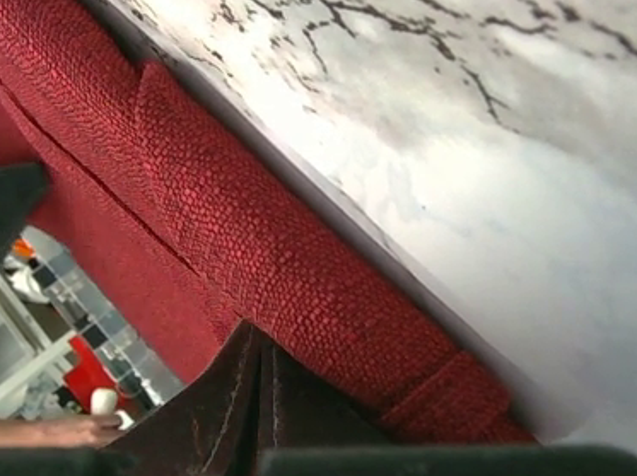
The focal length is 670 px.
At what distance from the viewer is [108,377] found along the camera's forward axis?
1111mm

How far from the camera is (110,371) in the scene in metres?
1.01

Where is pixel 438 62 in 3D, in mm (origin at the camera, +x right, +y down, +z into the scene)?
(11, -16, 61)

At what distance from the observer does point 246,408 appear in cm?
9.5

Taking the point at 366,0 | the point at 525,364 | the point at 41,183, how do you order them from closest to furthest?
the point at 366,0 → the point at 525,364 → the point at 41,183

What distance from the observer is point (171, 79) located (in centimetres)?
11.2

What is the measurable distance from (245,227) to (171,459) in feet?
0.13

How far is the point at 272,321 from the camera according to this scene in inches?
4.04

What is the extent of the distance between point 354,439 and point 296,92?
0.143 ft

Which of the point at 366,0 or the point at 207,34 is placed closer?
the point at 366,0

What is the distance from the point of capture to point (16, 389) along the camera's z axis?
2.03m

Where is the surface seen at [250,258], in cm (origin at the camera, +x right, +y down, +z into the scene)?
(-1.0, 0.3, 10.1)

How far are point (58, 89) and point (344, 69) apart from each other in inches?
2.81

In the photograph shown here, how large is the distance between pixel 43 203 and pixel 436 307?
0.21m

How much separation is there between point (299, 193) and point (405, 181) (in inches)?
1.15

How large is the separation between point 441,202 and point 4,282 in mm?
2355

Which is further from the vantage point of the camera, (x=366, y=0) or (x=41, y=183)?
(x=41, y=183)

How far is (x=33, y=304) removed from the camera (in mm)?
2165

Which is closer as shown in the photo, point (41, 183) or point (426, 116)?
point (426, 116)

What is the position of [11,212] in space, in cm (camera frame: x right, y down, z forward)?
(-12.2, -1.0, 26.0)

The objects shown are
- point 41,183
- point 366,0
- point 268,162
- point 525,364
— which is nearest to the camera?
point 366,0

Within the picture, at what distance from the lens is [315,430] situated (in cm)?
8.5

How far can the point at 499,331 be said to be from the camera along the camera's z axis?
0.09 m
